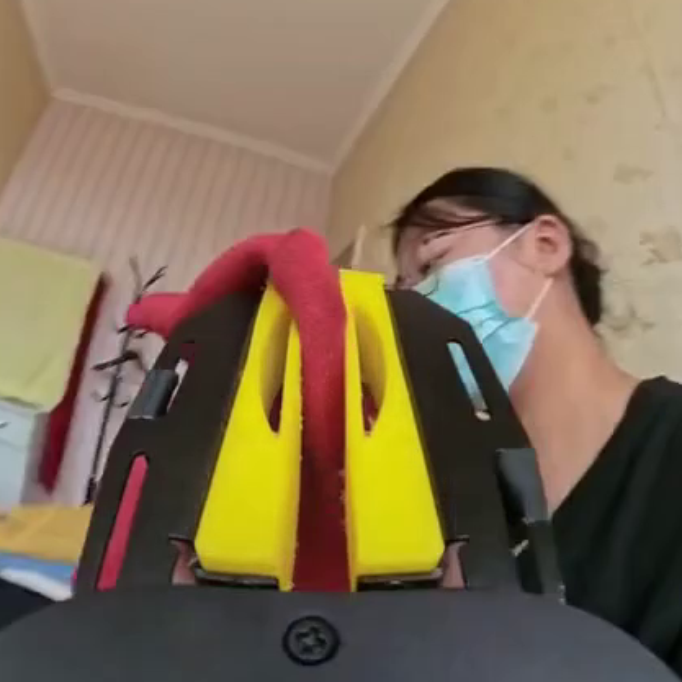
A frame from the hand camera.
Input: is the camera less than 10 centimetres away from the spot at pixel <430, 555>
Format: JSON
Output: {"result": true}
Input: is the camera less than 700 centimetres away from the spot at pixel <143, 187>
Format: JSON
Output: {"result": true}
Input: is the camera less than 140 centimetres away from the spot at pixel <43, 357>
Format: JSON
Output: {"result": false}
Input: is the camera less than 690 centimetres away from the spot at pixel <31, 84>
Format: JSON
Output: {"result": true}
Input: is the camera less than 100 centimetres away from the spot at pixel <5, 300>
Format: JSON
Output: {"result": false}
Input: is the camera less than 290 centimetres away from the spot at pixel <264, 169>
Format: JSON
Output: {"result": false}
